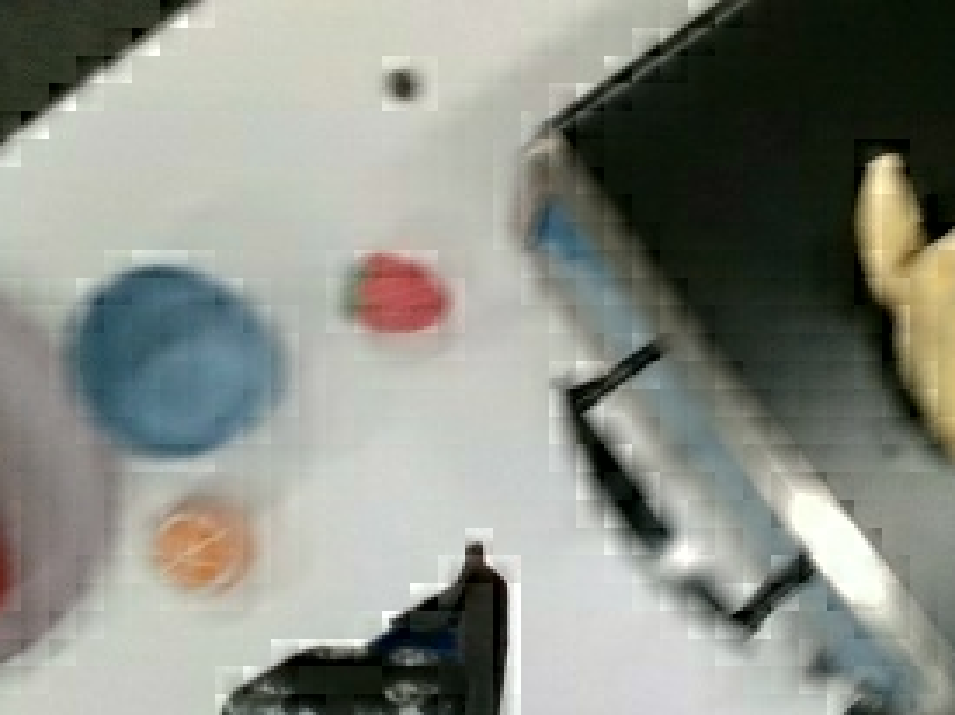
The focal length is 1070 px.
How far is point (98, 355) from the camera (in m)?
0.577
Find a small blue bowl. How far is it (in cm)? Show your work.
Pixel: (175, 341)
Endpoints: (100, 291), (240, 431)
Size in the image = √((240 - 100)² + (431 - 291)²) = 198 px
True size ≈ 10.5 cm
Depth = focal length × true size / size in the image = 1070 × 10.5 / 198 = 56.7 cm
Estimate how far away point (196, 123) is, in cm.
59.5
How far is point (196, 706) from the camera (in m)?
0.591
